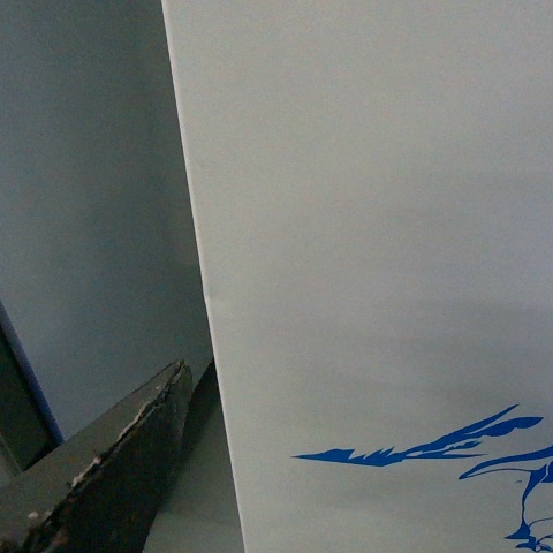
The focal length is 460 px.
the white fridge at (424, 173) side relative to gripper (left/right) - right
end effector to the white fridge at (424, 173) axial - 0.073 m
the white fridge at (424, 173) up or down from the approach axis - up
